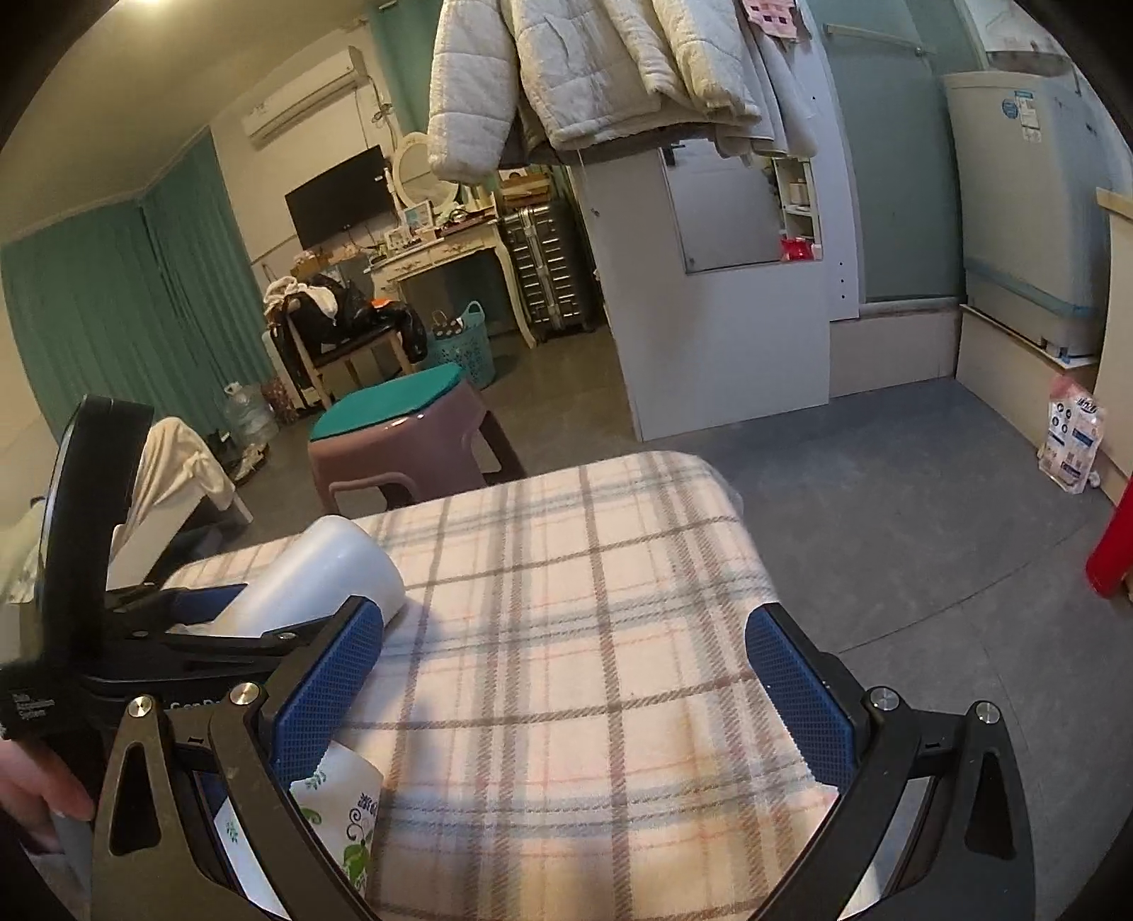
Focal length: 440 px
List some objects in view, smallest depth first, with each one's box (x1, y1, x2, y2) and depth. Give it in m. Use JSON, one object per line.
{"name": "plastic stool", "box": [309, 364, 525, 514], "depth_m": 0.629}
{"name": "blue plastic basket", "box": [428, 300, 496, 389], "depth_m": 1.823}
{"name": "white vanity table", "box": [370, 133, 537, 348], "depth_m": 1.991}
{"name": "black flat screen television", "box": [285, 147, 395, 249], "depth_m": 2.008}
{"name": "black suitcase", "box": [503, 200, 596, 341], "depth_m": 2.055}
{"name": "plastic water jug", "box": [224, 382, 279, 448], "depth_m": 2.267}

